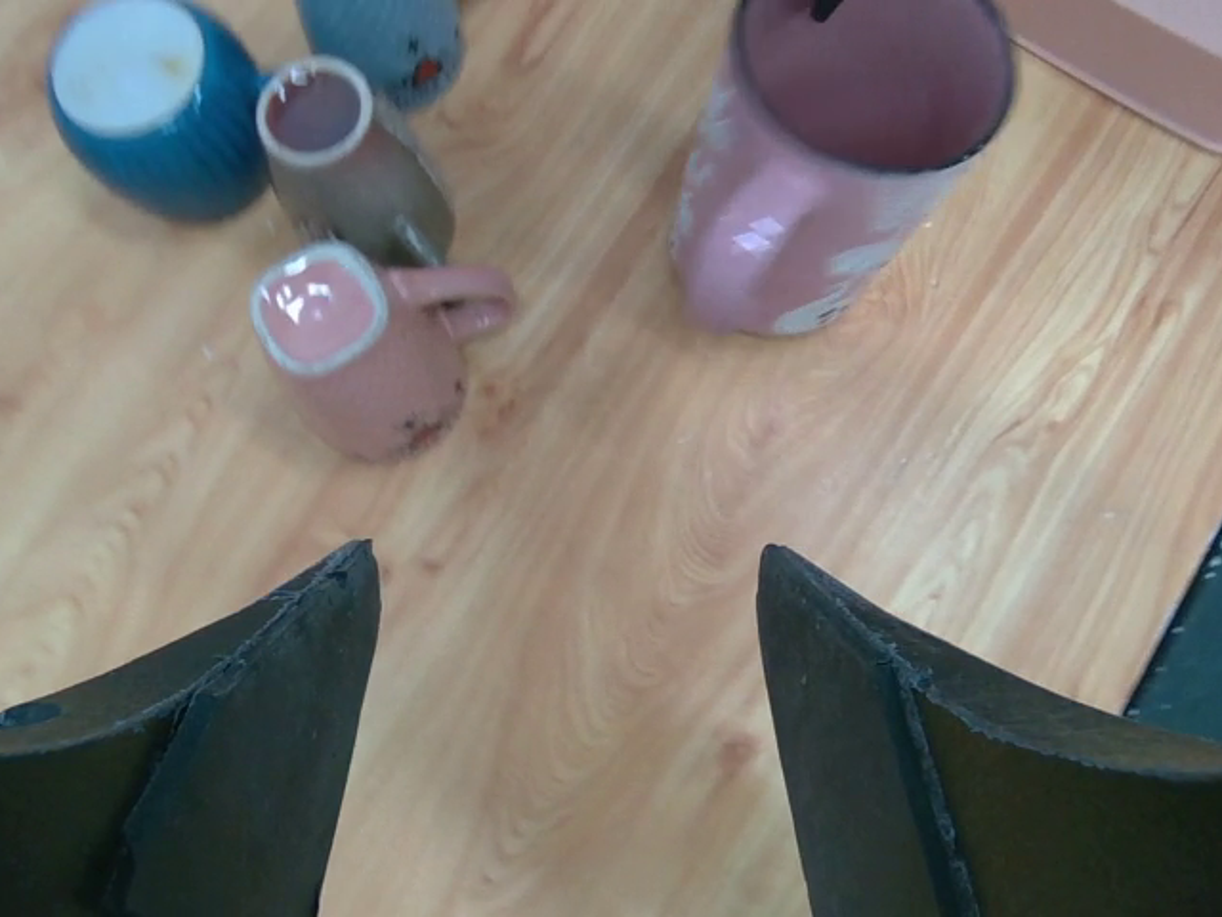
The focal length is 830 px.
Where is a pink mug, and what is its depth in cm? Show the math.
Pixel: (860, 104)
Opposite edges: (686, 168), (963, 168)
Apparent size = 963 − 686 = 277 px
Physical size ≈ 9.0 cm
Distance = focal length × physical size / apparent size = 830 × 9.0 / 277 = 27.0 cm
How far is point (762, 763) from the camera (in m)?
0.318
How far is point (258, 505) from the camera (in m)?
0.348
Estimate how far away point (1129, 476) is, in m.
0.333
